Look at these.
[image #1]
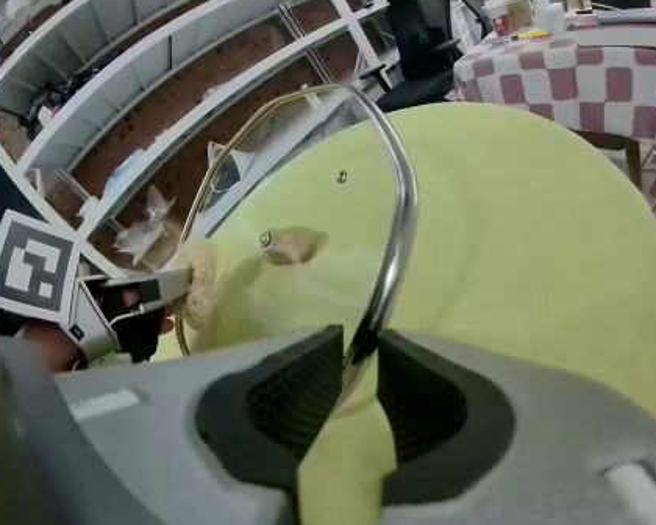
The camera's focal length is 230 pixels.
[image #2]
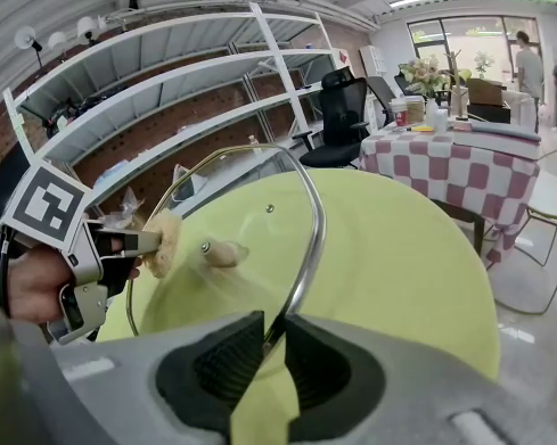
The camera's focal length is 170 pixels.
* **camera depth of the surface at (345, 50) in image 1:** 1.68 meters
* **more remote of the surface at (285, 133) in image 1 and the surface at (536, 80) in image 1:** the surface at (285, 133) in image 1
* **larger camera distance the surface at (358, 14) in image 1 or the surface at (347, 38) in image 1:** the surface at (347, 38) in image 1
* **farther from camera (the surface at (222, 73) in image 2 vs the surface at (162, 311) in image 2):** the surface at (222, 73) in image 2
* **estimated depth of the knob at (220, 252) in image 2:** 0.22 meters
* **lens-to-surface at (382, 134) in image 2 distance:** 0.66 meters
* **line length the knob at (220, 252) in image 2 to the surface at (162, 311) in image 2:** 0.13 meters
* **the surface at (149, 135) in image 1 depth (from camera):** 1.25 meters
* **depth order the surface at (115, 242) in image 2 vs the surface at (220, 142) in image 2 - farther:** the surface at (220, 142) in image 2
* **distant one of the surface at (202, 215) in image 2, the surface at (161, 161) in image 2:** the surface at (161, 161) in image 2
